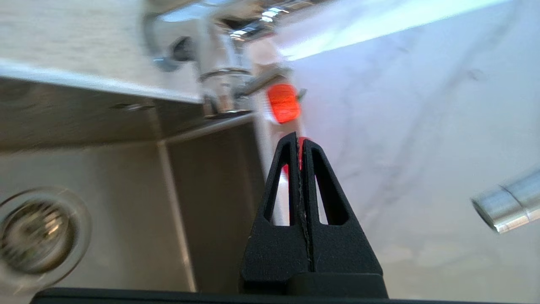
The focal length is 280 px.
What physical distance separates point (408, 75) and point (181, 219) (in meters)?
0.531

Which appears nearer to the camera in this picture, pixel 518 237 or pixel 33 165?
pixel 33 165

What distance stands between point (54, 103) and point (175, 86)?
10.1cm

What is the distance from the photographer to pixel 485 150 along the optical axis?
1.646 feet

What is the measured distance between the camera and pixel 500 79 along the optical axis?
0.485m

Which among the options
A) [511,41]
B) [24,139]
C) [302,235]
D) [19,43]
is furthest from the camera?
[511,41]

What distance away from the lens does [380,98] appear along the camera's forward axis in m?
0.552

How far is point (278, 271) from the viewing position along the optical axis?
73 millimetres

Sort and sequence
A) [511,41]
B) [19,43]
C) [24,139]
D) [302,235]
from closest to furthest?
[302,235], [19,43], [24,139], [511,41]

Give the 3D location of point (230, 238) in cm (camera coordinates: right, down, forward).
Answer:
(-8.0, 15.9, 53.4)

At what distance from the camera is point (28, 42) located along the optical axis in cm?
15.7

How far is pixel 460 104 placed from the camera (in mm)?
507

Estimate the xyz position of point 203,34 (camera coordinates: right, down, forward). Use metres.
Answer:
(-0.057, -0.101, 0.229)

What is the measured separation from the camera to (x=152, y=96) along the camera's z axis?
0.256 m

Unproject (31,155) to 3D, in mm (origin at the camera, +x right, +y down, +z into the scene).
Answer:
(-301, -2, 340)

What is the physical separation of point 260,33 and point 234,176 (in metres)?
0.325

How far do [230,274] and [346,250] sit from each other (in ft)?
1.689

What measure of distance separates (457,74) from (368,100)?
0.525 ft

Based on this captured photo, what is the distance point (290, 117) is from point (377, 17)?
0.725ft

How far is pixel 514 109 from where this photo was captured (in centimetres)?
48.3

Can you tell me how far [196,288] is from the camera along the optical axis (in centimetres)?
56.4

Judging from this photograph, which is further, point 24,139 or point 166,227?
point 166,227

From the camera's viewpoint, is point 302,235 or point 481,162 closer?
point 302,235
